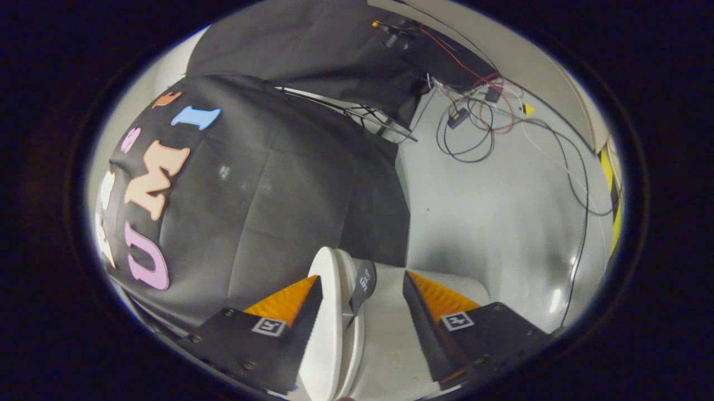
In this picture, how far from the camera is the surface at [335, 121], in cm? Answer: I'd estimate 92.6 cm.
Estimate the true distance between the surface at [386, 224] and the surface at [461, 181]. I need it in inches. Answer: It's about 16.9 in.
